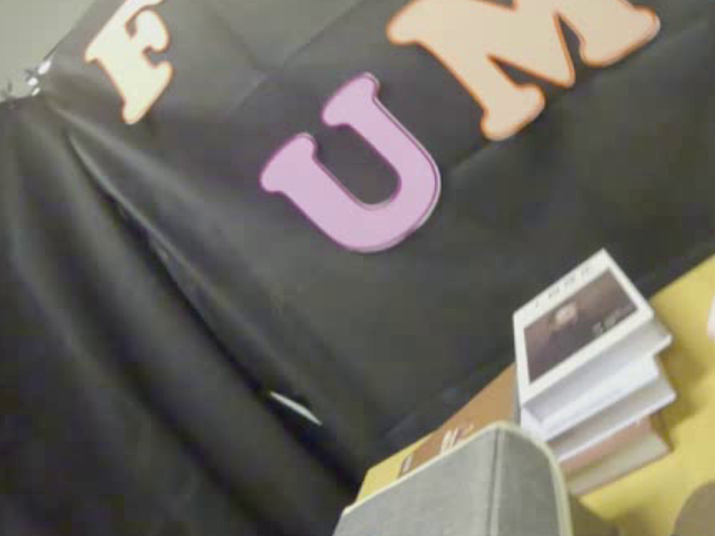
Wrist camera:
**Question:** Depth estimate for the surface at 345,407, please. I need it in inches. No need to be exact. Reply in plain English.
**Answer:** That's 47 inches.

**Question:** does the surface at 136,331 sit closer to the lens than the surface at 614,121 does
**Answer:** No

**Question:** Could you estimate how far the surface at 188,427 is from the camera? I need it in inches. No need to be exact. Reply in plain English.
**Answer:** About 41 inches.

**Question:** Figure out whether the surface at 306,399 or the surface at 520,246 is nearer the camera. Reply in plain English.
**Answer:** The surface at 520,246 is the nearer one.

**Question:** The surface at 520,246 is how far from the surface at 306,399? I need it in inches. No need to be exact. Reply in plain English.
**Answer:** Looks like 24 inches.

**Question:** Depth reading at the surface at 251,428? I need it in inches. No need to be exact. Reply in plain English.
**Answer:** I'd say 42 inches.

